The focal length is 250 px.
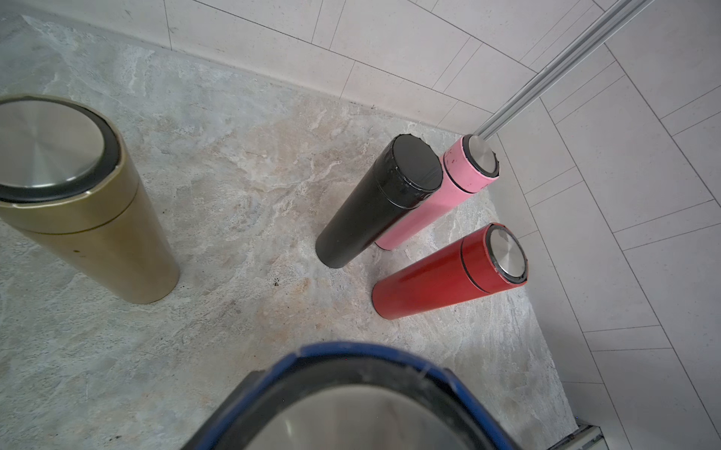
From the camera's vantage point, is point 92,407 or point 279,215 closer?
point 92,407

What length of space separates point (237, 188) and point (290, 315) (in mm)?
198

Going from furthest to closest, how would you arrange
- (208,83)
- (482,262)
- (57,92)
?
(208,83)
(57,92)
(482,262)

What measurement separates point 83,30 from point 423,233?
0.638 m

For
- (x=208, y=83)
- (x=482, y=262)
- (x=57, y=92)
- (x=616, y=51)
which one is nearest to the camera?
(x=482, y=262)

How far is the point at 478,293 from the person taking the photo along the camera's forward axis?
264mm

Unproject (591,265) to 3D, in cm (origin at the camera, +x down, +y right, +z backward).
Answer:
(6.0, 52.0, -54.1)

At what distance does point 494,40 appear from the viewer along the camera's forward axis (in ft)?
1.732

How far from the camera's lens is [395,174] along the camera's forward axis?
8.92 inches

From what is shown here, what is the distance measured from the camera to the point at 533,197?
0.639m

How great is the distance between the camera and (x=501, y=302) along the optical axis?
0.549 meters

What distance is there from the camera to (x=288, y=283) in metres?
0.368

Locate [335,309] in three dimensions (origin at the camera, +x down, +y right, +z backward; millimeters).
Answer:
(105, -23, -383)

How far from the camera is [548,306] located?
608 mm

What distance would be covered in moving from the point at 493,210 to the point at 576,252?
0.189m

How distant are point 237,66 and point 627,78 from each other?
77.0 centimetres

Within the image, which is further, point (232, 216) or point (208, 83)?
point (208, 83)

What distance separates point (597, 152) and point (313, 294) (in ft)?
2.141

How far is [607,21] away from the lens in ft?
1.689

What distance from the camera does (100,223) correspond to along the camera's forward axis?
14.3cm

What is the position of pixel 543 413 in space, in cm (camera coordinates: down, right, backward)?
(32.2, 37.6, -48.6)

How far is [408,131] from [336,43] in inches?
9.66

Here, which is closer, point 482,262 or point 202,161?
point 482,262
